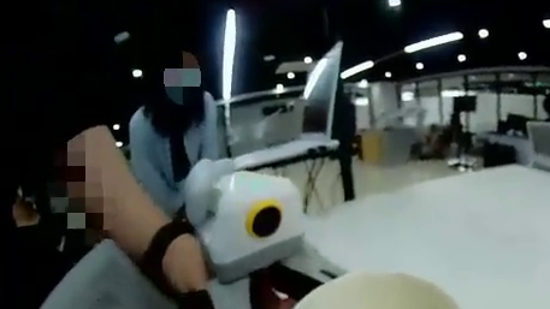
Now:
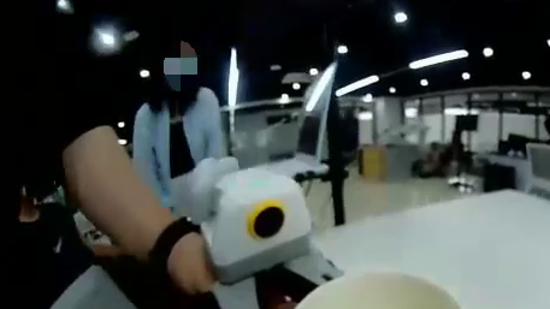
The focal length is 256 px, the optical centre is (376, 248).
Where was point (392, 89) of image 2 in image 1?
[388, 74]
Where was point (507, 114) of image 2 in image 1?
[504, 95]
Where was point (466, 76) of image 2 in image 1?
[462, 58]
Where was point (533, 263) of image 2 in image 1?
[544, 229]
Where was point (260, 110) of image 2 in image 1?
[256, 101]
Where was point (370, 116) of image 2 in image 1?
[366, 101]
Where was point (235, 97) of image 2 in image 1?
[230, 90]
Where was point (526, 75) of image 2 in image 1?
[522, 55]
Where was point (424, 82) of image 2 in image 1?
[419, 65]
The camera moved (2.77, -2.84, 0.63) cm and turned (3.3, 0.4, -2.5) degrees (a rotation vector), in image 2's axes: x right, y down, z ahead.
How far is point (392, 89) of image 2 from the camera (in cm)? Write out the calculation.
In image 1: (388, 74)
Lens distortion: too large to triangulate
Depth ≈ 525.3 cm
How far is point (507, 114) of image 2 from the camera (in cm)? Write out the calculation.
In image 1: (504, 95)
Lens distortion: too large to triangulate
Depth ≈ 442.2 cm
